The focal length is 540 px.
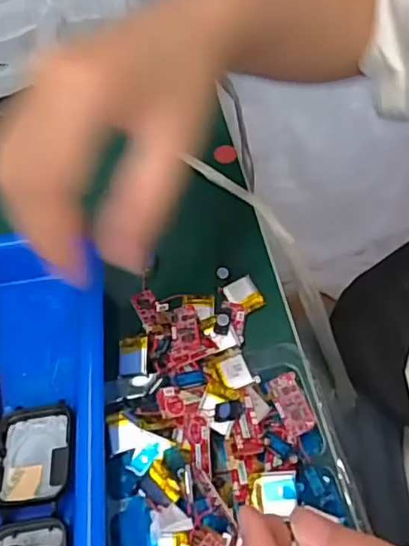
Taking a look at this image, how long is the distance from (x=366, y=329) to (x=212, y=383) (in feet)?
0.602

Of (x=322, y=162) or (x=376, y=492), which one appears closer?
(x=376, y=492)

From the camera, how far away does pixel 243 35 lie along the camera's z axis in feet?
0.824

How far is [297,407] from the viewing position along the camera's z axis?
28.2 cm

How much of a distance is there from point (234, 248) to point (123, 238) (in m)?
0.129

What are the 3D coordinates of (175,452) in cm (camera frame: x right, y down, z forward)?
(-1.4, 8.4, 27.5)

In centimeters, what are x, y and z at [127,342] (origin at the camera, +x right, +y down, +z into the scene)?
(-4.2, 3.6, 30.1)

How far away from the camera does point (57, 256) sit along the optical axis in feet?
0.682

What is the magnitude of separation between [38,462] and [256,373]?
114mm

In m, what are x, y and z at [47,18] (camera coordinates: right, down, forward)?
(-0.114, -0.182, 0.361)

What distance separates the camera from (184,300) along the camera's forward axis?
0.325 metres

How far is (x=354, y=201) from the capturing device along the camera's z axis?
2.316 ft

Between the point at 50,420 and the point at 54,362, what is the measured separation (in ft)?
0.101

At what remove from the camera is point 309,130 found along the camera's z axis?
702 millimetres

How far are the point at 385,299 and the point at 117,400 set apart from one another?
223 millimetres

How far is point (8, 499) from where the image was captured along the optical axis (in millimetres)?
259

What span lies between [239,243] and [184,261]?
3.9 cm

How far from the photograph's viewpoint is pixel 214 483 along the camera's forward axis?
0.253m

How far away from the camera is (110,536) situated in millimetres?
258
